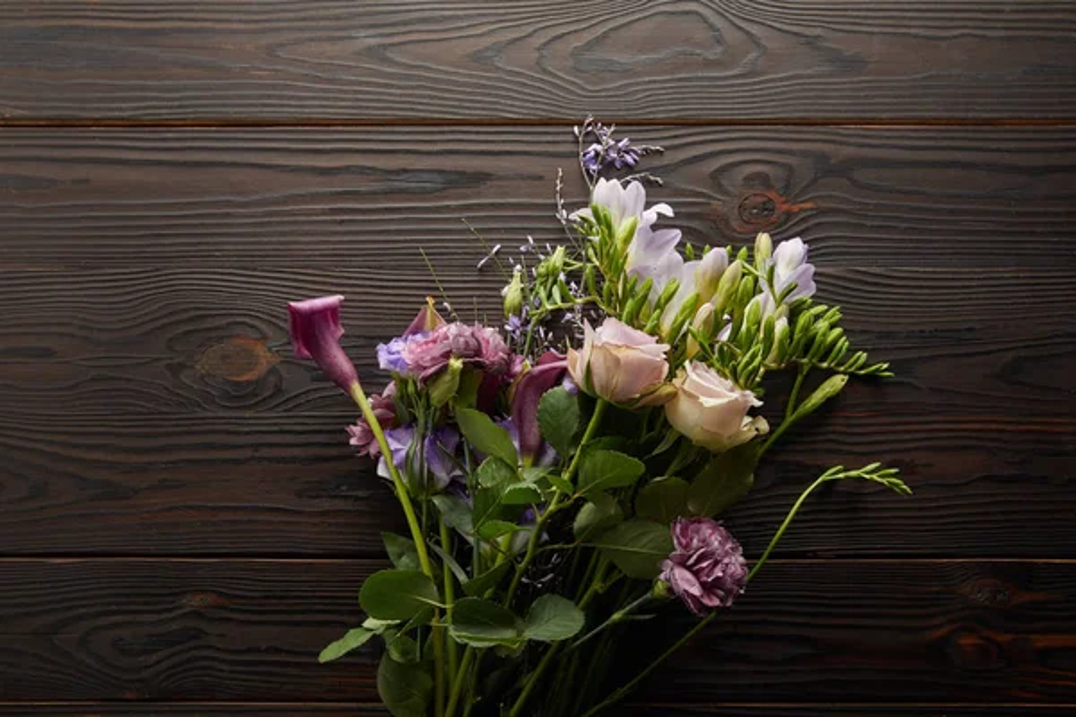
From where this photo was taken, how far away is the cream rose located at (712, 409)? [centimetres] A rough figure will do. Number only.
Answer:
73
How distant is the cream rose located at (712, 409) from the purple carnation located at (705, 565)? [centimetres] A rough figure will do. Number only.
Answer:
9
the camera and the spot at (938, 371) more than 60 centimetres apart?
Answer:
Yes
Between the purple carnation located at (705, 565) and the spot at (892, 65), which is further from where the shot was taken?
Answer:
spot at (892, 65)
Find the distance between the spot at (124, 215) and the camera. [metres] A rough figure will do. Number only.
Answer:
0.89
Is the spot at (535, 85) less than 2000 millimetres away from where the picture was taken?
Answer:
Yes
